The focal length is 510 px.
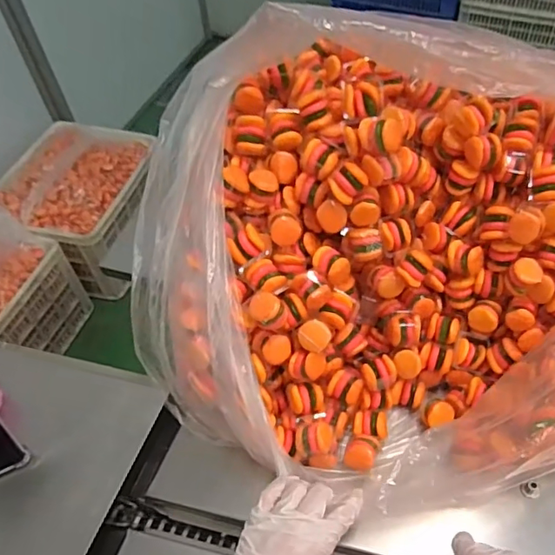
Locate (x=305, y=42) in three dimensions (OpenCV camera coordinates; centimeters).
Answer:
(3.7, -24.1, 58.8)

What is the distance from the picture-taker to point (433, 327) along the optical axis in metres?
0.511

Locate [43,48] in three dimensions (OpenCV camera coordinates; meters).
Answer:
(-0.675, -0.665, 1.837)

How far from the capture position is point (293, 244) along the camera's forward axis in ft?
1.710

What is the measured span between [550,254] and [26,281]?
1293mm

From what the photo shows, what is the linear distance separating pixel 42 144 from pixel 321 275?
147.1cm

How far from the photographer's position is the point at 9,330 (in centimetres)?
139.9

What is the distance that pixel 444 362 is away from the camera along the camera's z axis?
50.6 centimetres

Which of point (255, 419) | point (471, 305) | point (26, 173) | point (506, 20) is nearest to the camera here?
point (255, 419)

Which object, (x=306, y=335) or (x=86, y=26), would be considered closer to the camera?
(x=306, y=335)

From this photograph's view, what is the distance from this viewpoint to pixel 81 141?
174.3 centimetres

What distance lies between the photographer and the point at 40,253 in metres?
1.494

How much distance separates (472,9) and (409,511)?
1.956 meters

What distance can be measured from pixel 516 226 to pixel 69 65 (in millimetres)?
1791

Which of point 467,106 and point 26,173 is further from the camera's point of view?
point 26,173

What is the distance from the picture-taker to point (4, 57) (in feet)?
5.811

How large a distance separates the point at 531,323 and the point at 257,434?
0.937ft

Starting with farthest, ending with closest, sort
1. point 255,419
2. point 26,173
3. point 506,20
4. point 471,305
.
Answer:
point 506,20 → point 26,173 → point 471,305 → point 255,419

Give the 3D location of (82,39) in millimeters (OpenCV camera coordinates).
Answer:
(-593, -733, 1925)

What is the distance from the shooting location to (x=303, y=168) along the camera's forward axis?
51.1 cm

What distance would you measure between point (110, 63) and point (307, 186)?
1734 millimetres

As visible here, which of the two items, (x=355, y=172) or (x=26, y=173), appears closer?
(x=355, y=172)

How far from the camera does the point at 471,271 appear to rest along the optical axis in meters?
0.498
